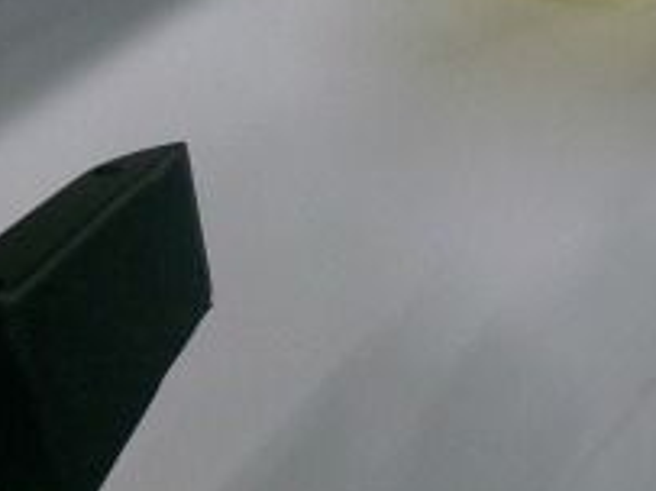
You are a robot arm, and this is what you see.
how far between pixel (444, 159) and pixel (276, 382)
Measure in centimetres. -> 6.0 cm
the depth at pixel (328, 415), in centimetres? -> 13.6 cm
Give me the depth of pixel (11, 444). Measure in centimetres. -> 7.5 cm
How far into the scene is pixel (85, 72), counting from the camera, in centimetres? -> 18.7 cm
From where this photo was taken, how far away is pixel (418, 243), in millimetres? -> 149 mm
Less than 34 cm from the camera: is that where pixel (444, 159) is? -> yes
